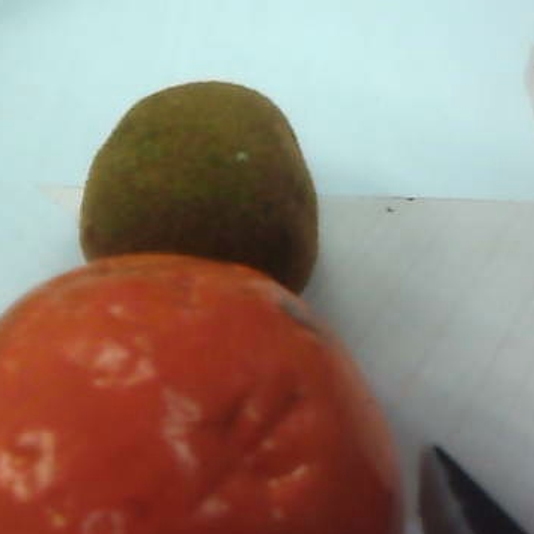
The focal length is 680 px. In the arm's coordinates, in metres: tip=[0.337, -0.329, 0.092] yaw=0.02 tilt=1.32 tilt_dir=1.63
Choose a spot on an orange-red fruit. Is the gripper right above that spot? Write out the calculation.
Orange-red fruit: pixel (161, 414)
Spot straight below the gripper: (153, 455)
Offset right in the image ≈ 0.005 m
Offset up in the image ≈ -0.003 m
Image right, in the arm's axes = (cos(yaw), sin(yaw)) = (cos(0.02), sin(0.02)) = (1.000, 0.020)
Image up, in the arm's axes = (-sin(yaw), cos(yaw)) = (-0.020, 1.000)
Move = offset right * image right + offset up * image up = 0.005 * (1.000, 0.020) + (-0.003) * (-0.020, 1.000) = (0.005, -0.003) m
Goal = tip + move = (0.337, -0.329) + (0.005, -0.003) = (0.342, -0.332) m
Distance to move = sqrt(0.005^2 + (-0.003)^2) = 0.006 m
Lined up (within 0.02 m)? 0.006 < 0.02, so yes
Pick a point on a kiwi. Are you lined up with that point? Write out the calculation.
Kiwi: pixel (202, 185)
Spot straight below the gripper: (153, 455)
Offset right in the image ≈ 0.003 m
Offset up in the image ≈ 0.063 m
Image right, in the arm's axes = (cos(yaw), sin(yaw)) = (cos(0.02), sin(0.02)) = (1.000, 0.020)
Image up, in the arm's axes = (-sin(yaw), cos(yaw)) = (-0.020, 1.000)
Move = offset right * image right + offset up * image up = 0.003 * (1.000, 0.020) + 0.063 * (-0.020, 1.000) = (0.002, 0.063) m
Goal = tip + move = (0.337, -0.329) + (0.002, 0.063) = (0.339, -0.266) m
Distance to move = sqrt(0.002^2 + 0.063^2) = 0.063 m
Lined up (within 0.02 m)? 0.063 >= 0.02, so no
